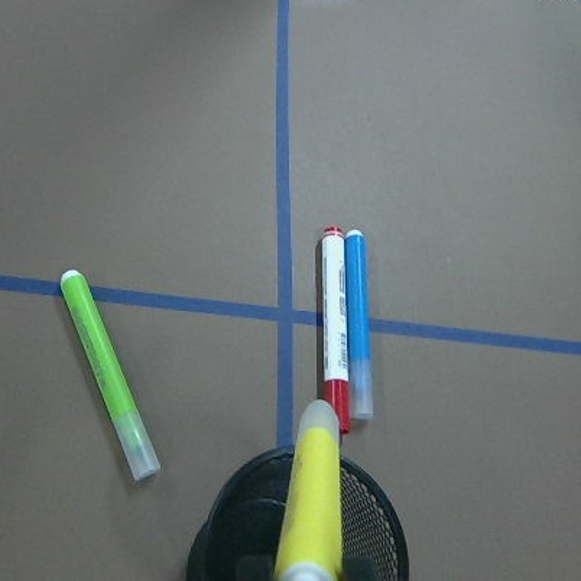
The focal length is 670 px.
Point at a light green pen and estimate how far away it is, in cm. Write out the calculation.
Pixel: (101, 356)
Opposite edges: (68, 270), (148, 475)
Span in the image = sqrt((148 - 68)^2 + (475 - 270)^2) = 220 px
Real span: about 13.5 cm
Depth = focal length * real span / span in the image = 670 * 13.5 / 220 = 41.1 cm
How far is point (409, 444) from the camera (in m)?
0.427
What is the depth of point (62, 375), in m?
0.408
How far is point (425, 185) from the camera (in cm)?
54.5
